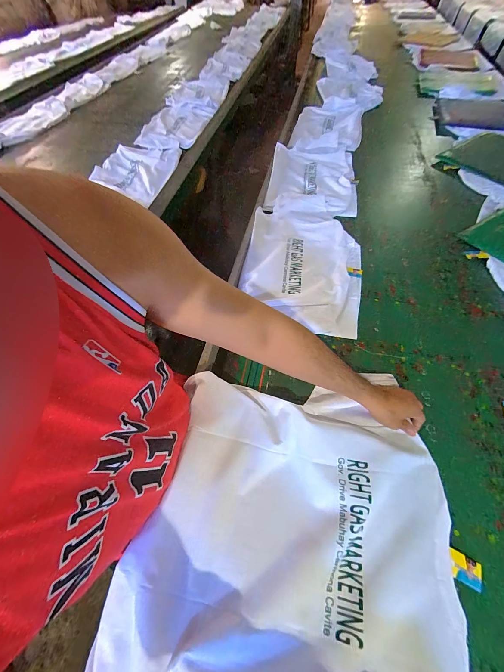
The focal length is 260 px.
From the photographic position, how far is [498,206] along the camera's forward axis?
921 mm

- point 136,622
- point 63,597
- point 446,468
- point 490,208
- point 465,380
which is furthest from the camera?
point 490,208

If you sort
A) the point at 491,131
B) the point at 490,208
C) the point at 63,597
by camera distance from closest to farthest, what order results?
the point at 63,597 < the point at 490,208 < the point at 491,131

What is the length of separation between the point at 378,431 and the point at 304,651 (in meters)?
0.352

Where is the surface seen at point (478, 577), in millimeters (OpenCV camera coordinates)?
(364, 387, 423)

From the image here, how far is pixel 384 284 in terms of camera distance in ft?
2.625

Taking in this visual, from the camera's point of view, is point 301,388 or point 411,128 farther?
point 411,128

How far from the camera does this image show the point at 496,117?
1261mm

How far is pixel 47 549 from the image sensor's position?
0.676 feet

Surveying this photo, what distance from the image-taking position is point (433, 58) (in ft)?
5.839

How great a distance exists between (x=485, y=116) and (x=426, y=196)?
2.482 ft

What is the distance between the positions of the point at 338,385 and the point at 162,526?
1.268ft

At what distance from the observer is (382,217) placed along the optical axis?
97.0cm

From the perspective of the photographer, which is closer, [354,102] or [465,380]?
[465,380]

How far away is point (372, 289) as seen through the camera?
79.5 centimetres

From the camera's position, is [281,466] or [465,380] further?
[465,380]

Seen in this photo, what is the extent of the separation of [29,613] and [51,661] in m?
0.427

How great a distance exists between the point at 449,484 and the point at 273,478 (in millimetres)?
344

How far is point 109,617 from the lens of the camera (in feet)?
1.333

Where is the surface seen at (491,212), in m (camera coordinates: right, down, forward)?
(0.854, -0.441, 0.925)

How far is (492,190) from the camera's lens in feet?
3.177

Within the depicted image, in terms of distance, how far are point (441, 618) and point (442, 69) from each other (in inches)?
107.87

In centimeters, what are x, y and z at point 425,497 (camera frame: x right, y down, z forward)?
(30.8, 28.6, 46.5)
